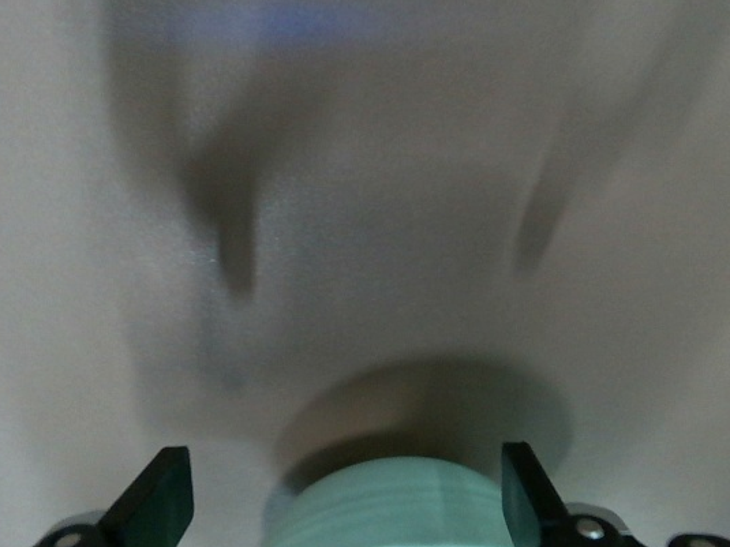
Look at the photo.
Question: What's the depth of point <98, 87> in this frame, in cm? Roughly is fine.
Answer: 14 centimetres

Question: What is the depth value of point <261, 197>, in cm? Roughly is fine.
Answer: 16 centimetres

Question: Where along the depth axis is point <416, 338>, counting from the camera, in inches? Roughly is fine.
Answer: 8 inches

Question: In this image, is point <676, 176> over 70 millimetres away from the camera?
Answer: Yes

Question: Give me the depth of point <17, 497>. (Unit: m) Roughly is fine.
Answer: 0.24 metres

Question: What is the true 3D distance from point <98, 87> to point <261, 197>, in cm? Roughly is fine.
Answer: 5 centimetres

